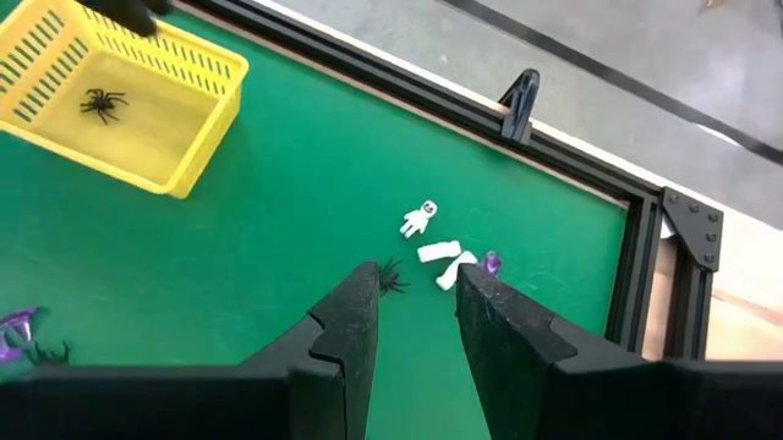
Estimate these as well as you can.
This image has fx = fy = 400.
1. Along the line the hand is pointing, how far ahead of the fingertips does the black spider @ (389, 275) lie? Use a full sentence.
The approach-axis offset between the TCP and the black spider @ (389, 275) is 0.177 m.
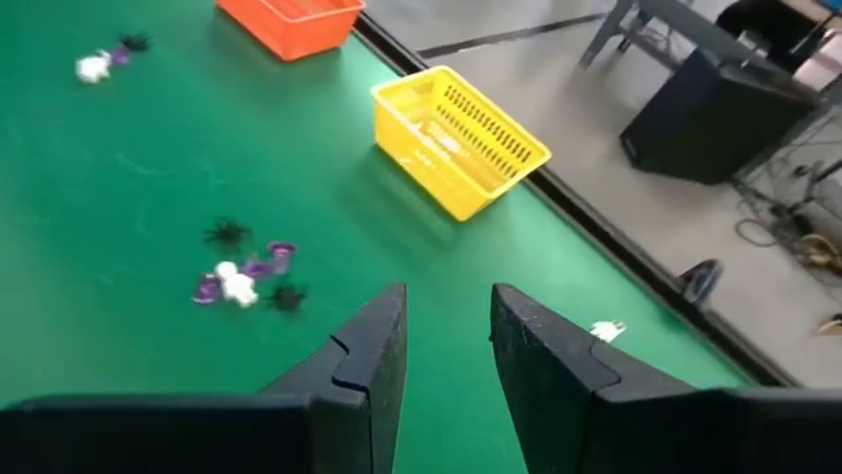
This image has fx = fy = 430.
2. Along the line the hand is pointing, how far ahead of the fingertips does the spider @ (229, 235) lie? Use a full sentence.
The approach-axis offset between the TCP and the spider @ (229, 235) is 0.206 m.
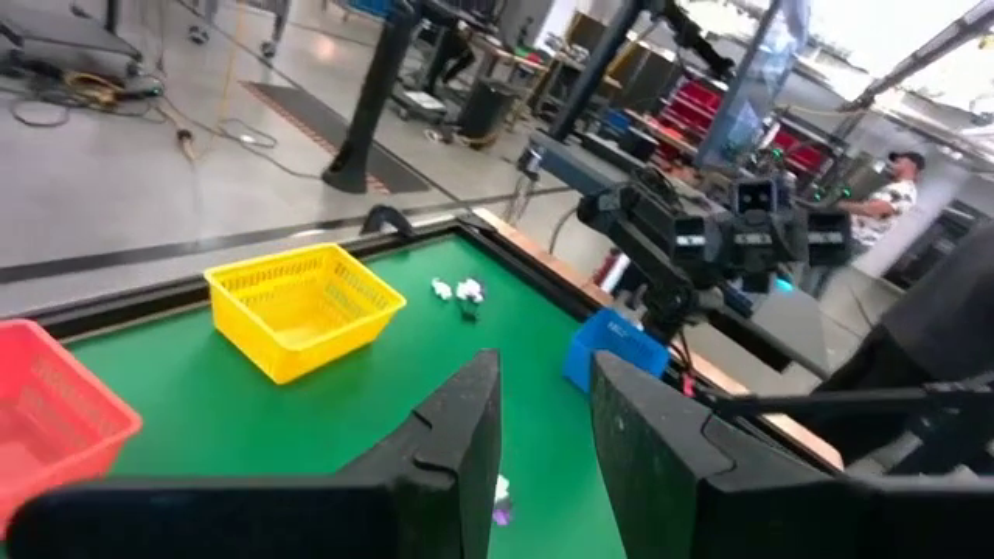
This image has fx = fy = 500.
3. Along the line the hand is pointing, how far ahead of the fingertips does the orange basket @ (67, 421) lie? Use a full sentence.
The approach-axis offset between the TCP and the orange basket @ (67, 421) is 0.160 m.
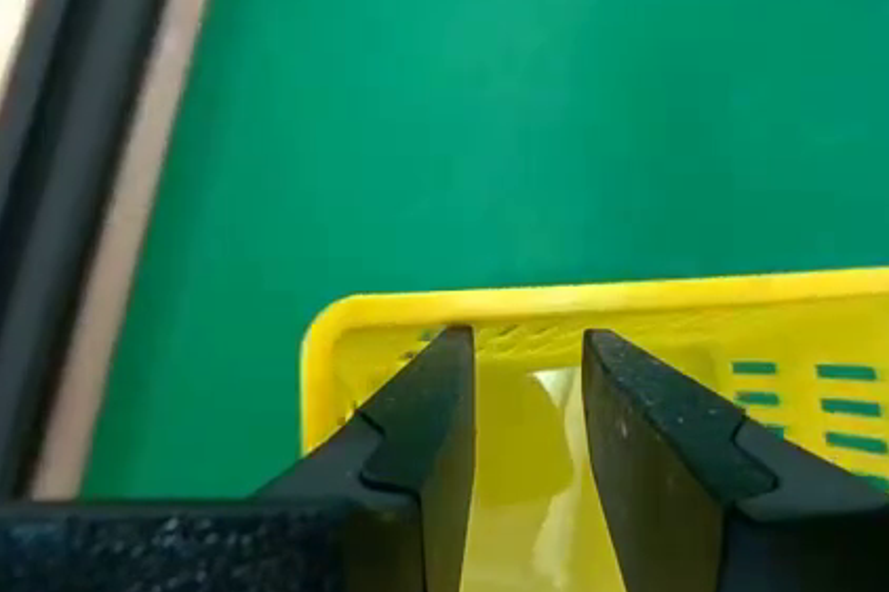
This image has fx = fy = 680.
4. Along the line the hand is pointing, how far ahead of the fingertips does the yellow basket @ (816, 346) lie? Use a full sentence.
The approach-axis offset between the TCP and the yellow basket @ (816, 346) is 0.028 m.
